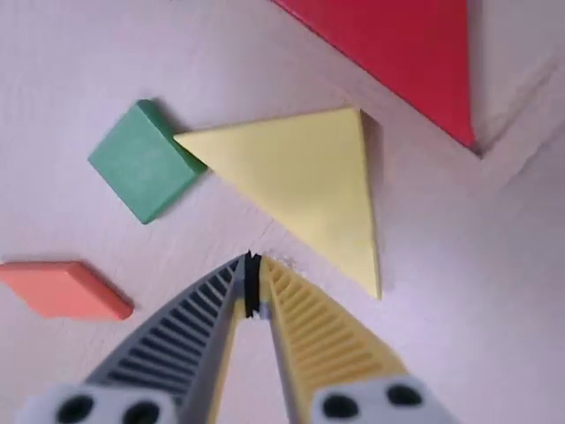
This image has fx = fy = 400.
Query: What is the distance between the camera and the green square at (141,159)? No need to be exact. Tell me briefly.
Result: Looks like 16 centimeters.
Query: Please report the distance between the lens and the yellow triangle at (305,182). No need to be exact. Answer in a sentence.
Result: Its depth is about 15 centimeters.
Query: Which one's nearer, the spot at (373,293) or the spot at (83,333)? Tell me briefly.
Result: Looks like the spot at (373,293).
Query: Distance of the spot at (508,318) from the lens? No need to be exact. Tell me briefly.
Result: 15 centimeters, roughly.
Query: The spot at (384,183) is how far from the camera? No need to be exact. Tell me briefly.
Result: Around 14 centimeters.
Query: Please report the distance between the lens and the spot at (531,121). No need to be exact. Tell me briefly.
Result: 13 centimeters from the camera.
